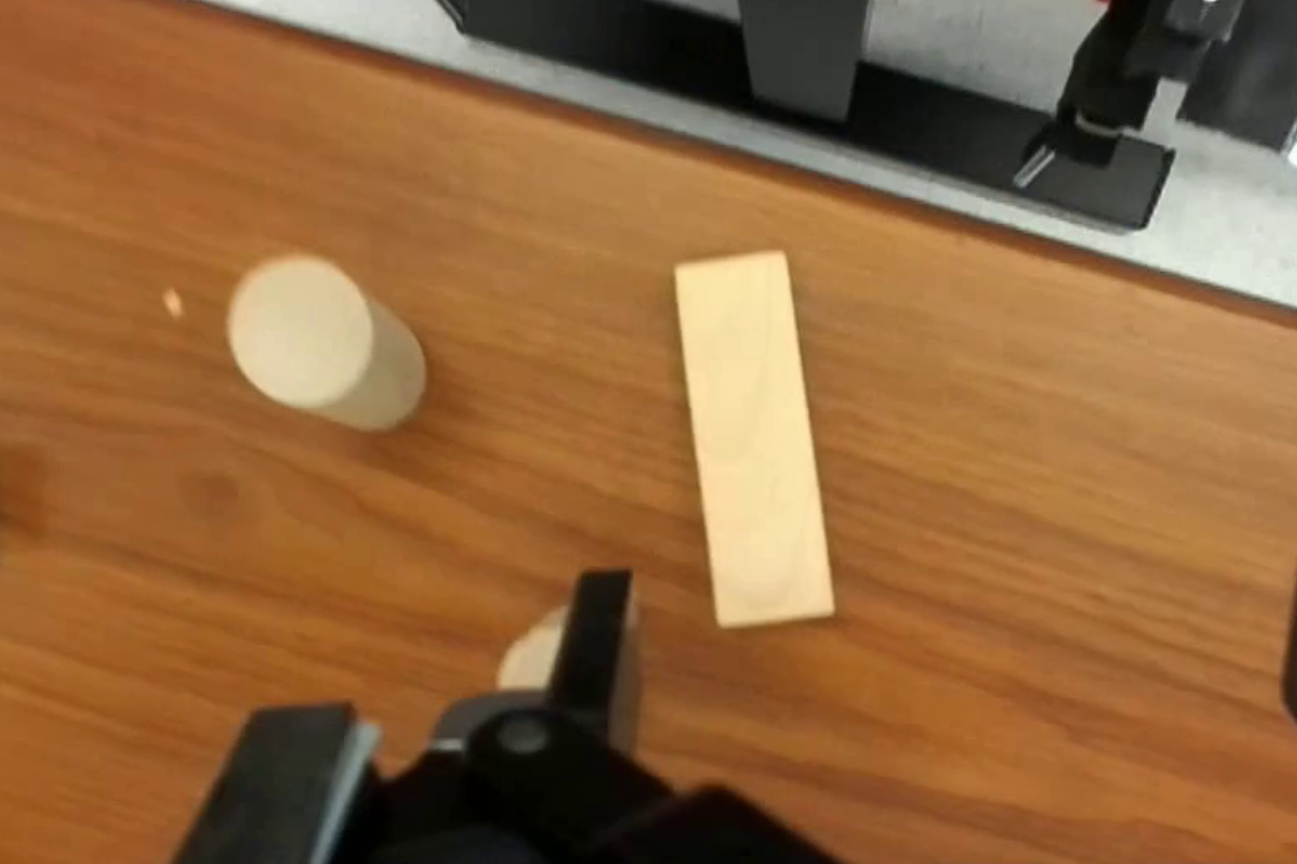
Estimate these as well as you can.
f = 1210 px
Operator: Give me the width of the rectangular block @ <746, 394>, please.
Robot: 3.1 centimeters or so.
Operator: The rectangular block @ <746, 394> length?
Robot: 9.6 centimeters or so.
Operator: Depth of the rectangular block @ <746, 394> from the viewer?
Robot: It's 31.7 centimeters away.
